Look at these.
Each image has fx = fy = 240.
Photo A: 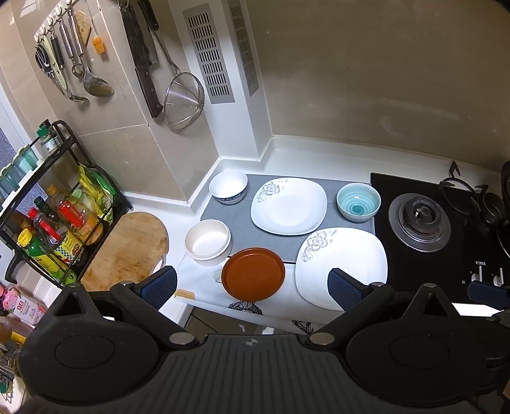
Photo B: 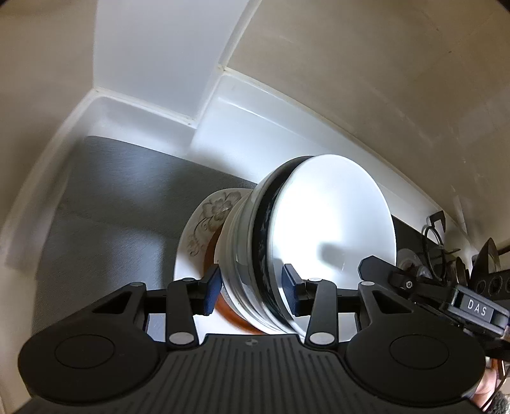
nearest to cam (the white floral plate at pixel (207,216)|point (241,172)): The white floral plate at pixel (207,216)
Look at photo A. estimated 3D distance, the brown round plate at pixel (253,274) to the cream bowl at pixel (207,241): 0.163 m
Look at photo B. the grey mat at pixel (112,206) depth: 0.225 m
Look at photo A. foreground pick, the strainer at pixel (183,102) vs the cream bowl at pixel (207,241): The strainer
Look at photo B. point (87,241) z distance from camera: 0.203 m
